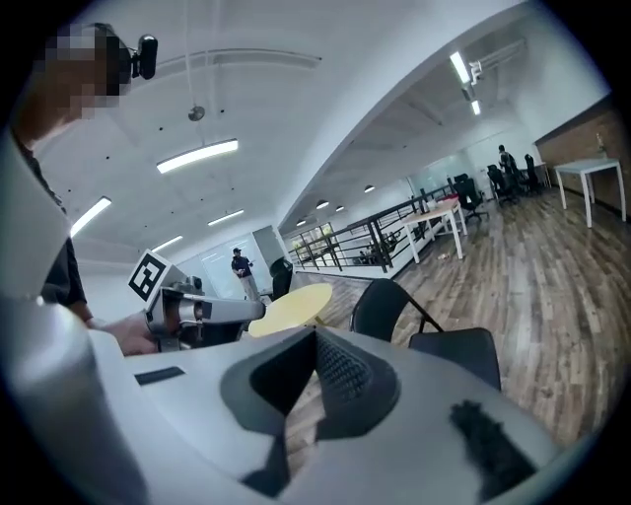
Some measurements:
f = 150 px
Tell me the distance from the viewpoint to point (288,143). Reply in plain English. -> The depth is 2.74 metres.
Now determine: point (294,215) or point (332,152), which is farther from the camera? Reply in plain English. -> Point (294,215) is deeper.
Could you figure out which of point (279,176) and point (426,286) is farther away? Reply in plain English. -> Point (279,176) is farther.
Tell me the distance between the camera and point (335,276). Reply in plain English. -> Somewhere near 3.49 metres.
Compute the depth of point (228,173) in camera coordinates. Reply in plain English. -> About 3.40 metres from the camera.
Distance, point (335,276) to point (426,286)? Reply in plain English. -> approx 2.15 metres
How long would a straight line from point (279,176) to point (332,152) be? Reply in plain English. -> That's roughly 2.36 metres.
